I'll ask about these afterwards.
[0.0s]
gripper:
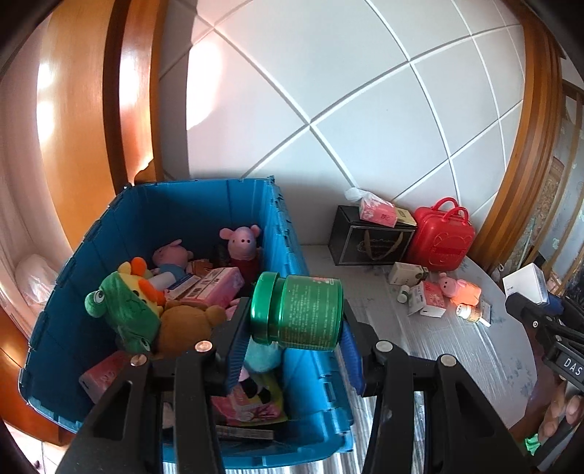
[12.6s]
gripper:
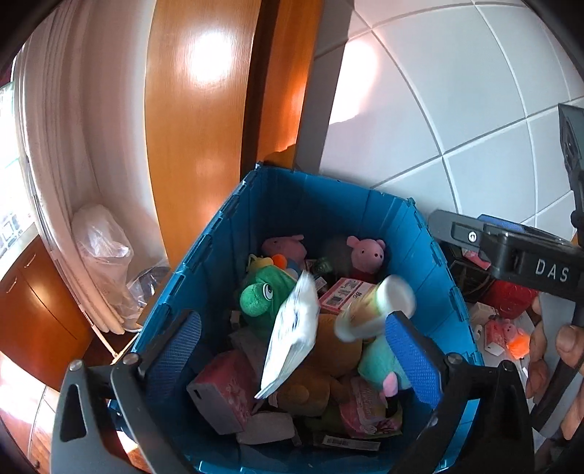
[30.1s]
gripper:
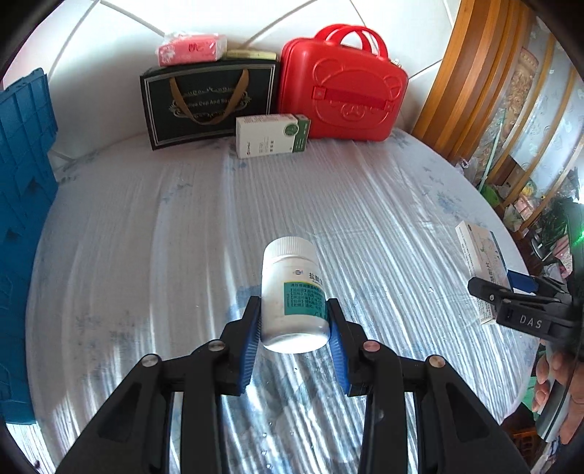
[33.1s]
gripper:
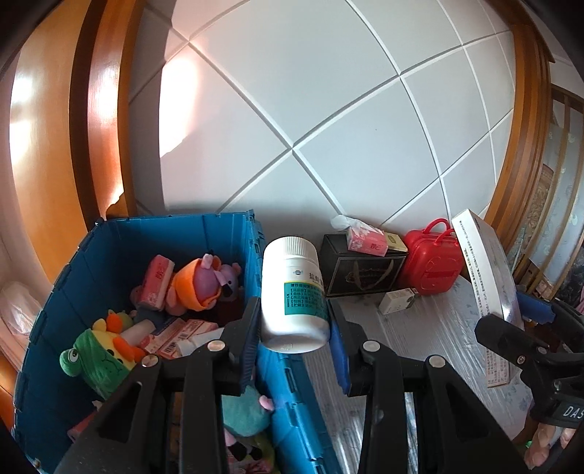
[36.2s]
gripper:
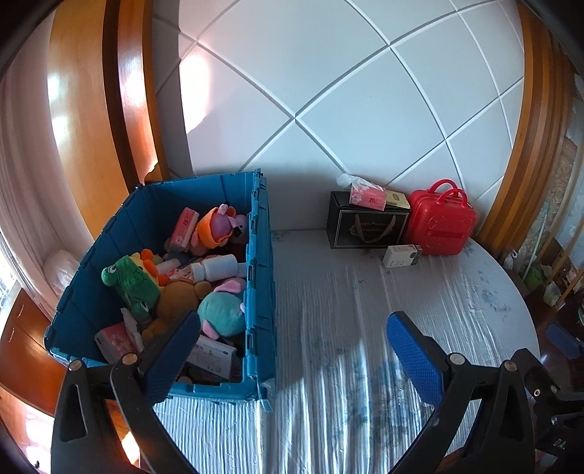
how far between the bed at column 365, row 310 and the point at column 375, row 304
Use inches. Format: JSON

{"answer_in": 1.5}

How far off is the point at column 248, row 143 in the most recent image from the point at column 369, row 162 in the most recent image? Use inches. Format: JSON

{"answer_in": 16.9}

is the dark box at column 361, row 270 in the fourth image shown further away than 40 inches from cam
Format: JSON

{"answer": false}

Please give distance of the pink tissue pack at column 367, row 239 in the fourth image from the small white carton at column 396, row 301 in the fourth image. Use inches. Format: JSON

{"answer_in": 9.4}

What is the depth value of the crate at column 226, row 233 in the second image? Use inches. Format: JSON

{"answer_in": 13.4}

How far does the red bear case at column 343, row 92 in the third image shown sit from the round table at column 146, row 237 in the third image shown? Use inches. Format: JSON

{"answer_in": 17.7}

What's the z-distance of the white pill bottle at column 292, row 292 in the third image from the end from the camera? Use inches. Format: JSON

{"answer_in": 4.0}

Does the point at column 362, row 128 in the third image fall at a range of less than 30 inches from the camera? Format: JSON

{"answer": true}

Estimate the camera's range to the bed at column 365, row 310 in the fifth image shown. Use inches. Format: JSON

{"answer_in": 24.4}

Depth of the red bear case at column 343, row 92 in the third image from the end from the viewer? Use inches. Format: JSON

{"answer_in": 14.7}

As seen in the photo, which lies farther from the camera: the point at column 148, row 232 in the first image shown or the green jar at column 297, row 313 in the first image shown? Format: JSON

{"answer": "point at column 148, row 232 in the first image shown"}

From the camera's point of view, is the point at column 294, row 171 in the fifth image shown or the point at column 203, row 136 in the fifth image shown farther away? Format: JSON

{"answer": "point at column 294, row 171 in the fifth image shown"}

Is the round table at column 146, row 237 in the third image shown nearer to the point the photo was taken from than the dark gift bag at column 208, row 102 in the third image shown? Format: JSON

{"answer": true}

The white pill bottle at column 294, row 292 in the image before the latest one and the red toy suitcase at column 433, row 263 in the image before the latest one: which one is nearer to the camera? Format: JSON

{"answer": "white pill bottle"}

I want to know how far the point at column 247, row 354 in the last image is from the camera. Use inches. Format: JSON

{"answer_in": 9.0}

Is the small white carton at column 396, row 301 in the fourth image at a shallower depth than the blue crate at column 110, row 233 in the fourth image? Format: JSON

{"answer": false}

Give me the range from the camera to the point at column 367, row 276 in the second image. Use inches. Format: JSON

{"answer_in": 21.7}

